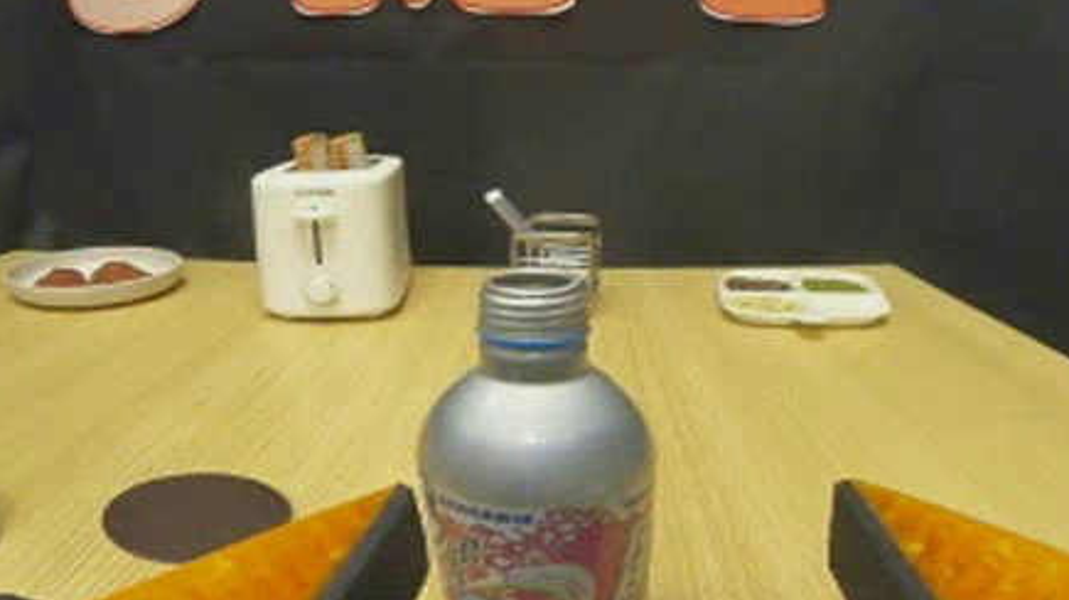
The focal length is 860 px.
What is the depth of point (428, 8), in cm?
94.0
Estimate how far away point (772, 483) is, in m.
0.355
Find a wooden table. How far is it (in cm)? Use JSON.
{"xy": [881, 436], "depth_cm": 41.1}
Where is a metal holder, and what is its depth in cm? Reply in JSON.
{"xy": [559, 244], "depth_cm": 71.1}
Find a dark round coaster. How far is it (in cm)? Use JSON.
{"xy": [195, 515], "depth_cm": 28.8}
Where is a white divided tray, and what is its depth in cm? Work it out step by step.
Location: (804, 296)
Opposite edges: (716, 298), (888, 298)
Apparent size = 888 - 716 = 172 px
Real size ≈ 14.9 cm
Distance = focal length × real size / apparent size = 860 × 14.9 / 172 = 74.5 cm
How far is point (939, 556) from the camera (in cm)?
10.8
